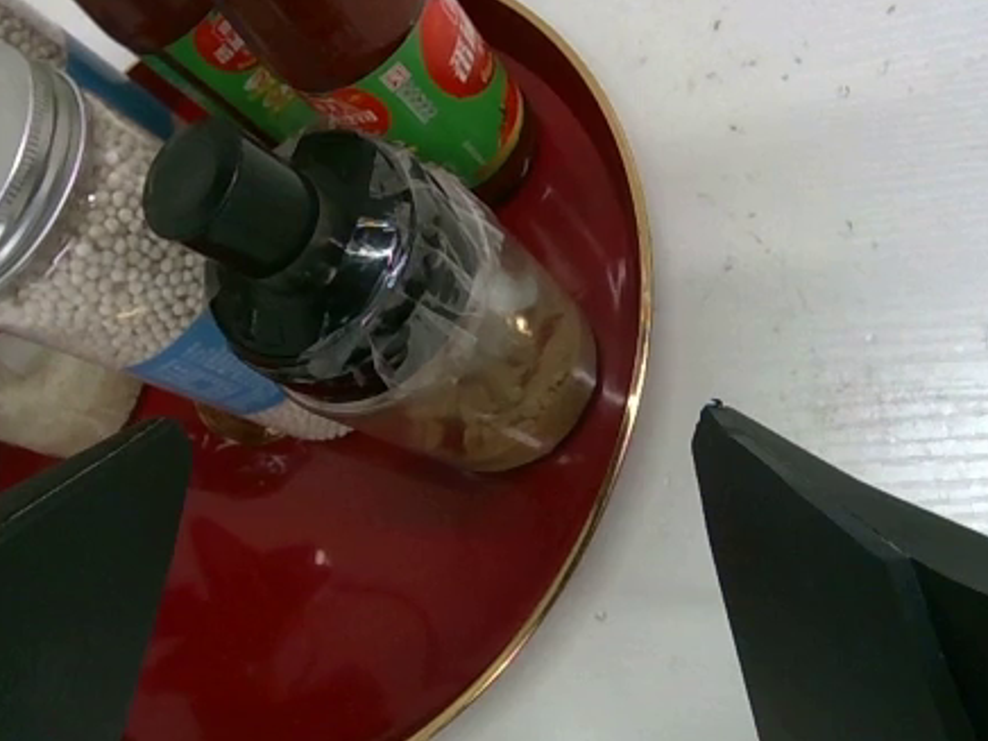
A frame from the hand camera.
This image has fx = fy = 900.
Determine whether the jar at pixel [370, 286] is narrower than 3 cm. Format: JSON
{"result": false}
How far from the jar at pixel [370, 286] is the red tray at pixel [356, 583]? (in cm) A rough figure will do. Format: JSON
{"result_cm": 14}
